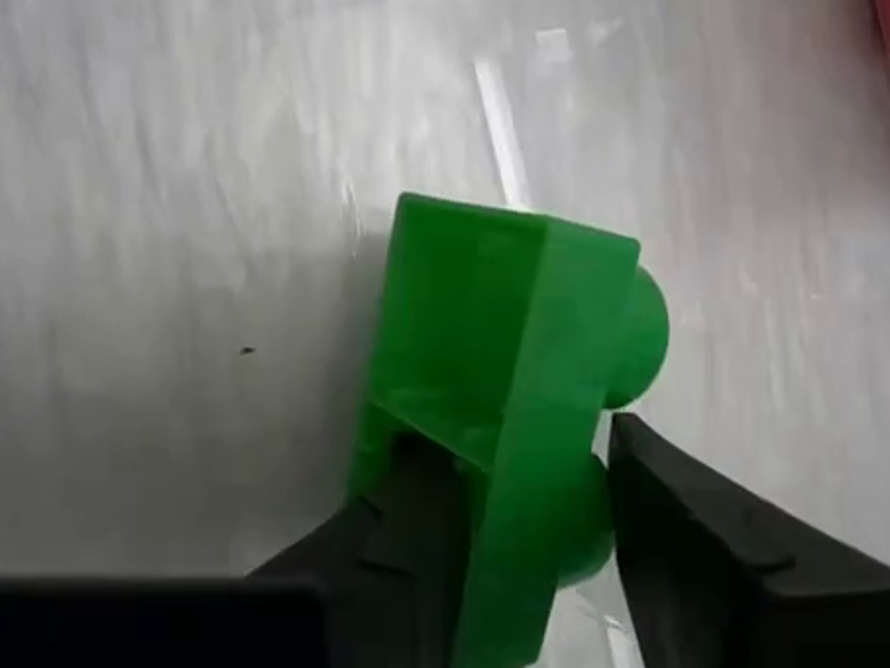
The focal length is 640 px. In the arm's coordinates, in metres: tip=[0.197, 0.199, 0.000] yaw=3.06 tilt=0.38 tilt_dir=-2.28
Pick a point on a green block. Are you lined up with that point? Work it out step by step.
Green block: pixel (501, 409)
Spot straight below the gripper: (542, 447)
Gap right in the picture ≈ -0.014 m
Gap up in the picture ≈ 0.012 m
Picture right, in the arm's axes = (cos(yaw), sin(yaw)) = (cos(3.06), sin(3.06)) = (-0.997, 0.082)
Picture up, in the arm's axes = (-sin(yaw), cos(yaw)) = (-0.082, -0.997)
Move = gap right · picture right + gap up · picture up = -0.014 · (-0.997, 0.082) + 0.012 · (-0.082, -0.997) = (0.013, -0.013) m
Goal = tip + move = (0.197, 0.199) + (0.013, -0.013) = (0.210, 0.186) m
Distance to move = √(0.013² + (-0.013)²) = 0.018 m
Lined up (within 0.02 m)? 0.018 < 0.02, so yes
